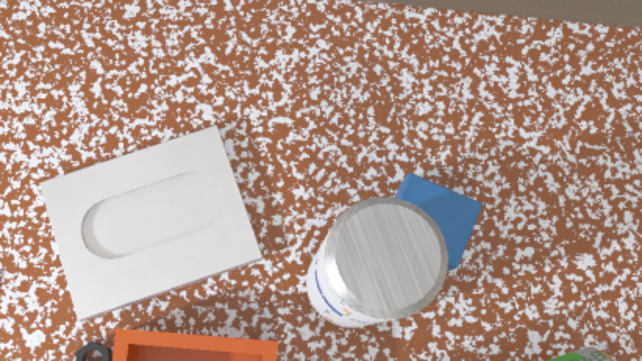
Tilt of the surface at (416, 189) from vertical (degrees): 89
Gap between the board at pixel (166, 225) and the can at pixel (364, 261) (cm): 3
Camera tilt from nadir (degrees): 15
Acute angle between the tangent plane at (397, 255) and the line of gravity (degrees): 90
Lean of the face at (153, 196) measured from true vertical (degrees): 89
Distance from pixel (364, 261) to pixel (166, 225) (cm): 17
